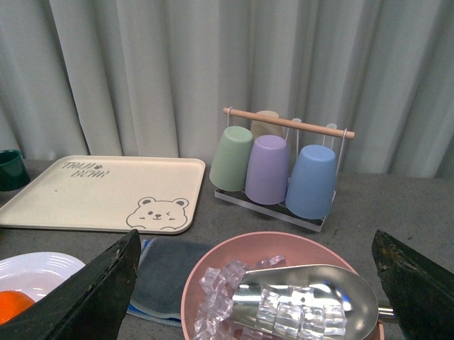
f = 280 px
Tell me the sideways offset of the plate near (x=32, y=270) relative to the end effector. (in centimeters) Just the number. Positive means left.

29.6

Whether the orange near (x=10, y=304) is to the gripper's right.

no

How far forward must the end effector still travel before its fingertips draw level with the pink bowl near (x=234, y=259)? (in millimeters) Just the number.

182

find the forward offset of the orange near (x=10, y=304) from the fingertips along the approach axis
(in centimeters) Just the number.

12.9

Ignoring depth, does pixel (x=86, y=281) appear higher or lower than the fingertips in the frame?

lower

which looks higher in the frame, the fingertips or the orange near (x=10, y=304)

the fingertips

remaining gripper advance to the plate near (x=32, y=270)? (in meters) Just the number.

0.208

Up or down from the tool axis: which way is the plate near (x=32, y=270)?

down

